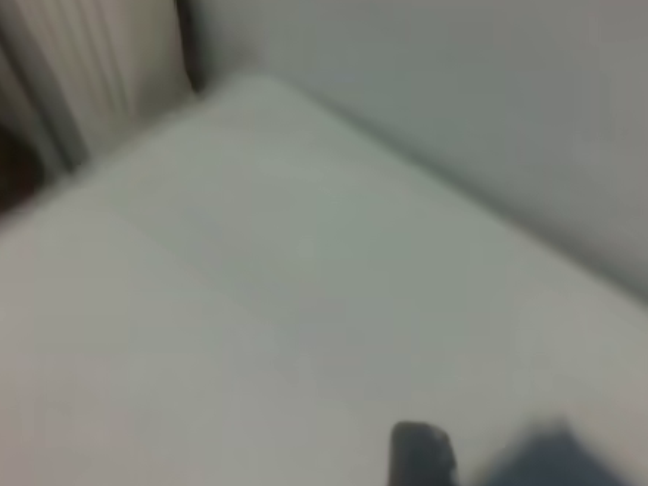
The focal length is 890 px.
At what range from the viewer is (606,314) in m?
0.76

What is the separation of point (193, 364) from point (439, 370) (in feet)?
0.70

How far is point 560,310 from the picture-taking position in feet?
2.53

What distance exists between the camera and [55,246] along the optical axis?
90.2 cm

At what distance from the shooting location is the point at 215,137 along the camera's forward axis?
0.97 meters

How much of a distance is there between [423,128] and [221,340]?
301mm

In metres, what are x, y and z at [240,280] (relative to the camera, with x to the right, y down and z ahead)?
(-0.078, 0.035, 0.839)

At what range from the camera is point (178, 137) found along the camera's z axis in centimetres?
97.8

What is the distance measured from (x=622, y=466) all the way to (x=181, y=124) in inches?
22.59

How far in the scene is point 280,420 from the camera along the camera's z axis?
743 mm

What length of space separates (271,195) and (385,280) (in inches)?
6.35

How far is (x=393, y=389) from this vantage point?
746mm

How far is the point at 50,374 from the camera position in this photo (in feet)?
2.64

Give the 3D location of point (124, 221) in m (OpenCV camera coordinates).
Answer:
(-0.203, -0.022, 0.910)

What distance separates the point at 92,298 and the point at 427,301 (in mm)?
319

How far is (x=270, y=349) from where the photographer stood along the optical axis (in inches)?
31.00

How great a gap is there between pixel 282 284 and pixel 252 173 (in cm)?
15.3

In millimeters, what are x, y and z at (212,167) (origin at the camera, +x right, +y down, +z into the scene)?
(-117, -80, 940)
